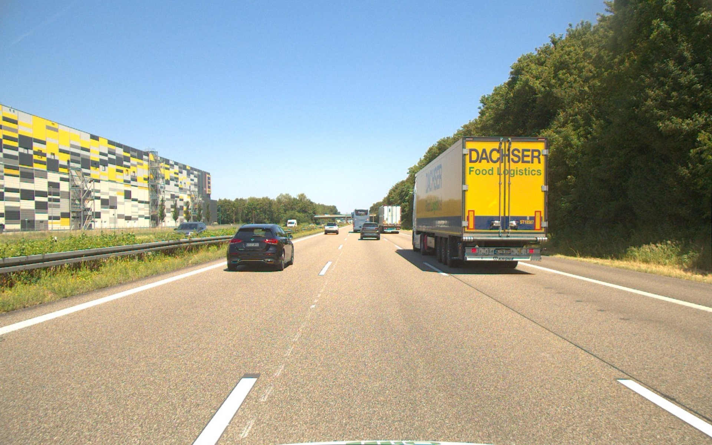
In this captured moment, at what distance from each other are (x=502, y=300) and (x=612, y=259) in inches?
607

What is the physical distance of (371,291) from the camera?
13.6m

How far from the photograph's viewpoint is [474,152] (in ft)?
55.0

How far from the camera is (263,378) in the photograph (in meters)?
5.93

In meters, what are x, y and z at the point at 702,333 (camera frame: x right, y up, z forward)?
(4.75, -1.53, 8.34)

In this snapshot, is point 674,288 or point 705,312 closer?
point 705,312

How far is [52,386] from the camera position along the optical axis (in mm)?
5697

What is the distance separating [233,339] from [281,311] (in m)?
2.43

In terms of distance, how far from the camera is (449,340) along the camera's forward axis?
25.7 feet

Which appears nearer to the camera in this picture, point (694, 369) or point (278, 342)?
point (694, 369)

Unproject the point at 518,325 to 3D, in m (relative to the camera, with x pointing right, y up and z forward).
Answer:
(2.41, -1.55, 9.19)

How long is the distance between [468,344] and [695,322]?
4.30 metres

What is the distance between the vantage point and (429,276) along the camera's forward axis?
17408mm

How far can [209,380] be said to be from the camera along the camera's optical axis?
5.90 m

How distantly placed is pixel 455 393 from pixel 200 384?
240cm

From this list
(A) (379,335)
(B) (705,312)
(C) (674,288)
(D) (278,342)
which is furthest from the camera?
(C) (674,288)

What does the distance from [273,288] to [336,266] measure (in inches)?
297

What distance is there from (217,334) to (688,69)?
2332 centimetres

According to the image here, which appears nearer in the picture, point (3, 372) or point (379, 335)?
point (3, 372)

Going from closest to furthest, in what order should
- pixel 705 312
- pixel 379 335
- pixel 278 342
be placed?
pixel 278 342
pixel 379 335
pixel 705 312

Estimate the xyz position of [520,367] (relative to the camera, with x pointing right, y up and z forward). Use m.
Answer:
(1.72, -1.53, 6.46)

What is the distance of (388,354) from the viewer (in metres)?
7.00

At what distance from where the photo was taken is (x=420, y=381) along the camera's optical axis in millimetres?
5950
